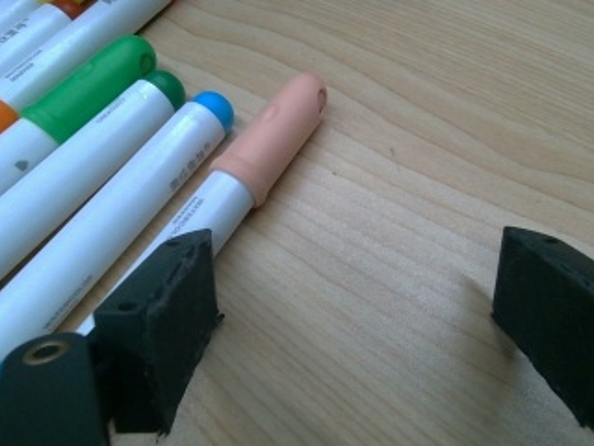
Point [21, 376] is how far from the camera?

It's 5.4 centimetres away.

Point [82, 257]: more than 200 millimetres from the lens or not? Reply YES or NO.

NO

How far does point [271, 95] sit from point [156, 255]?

~8.6 centimetres

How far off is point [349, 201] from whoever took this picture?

About 12.1 centimetres.

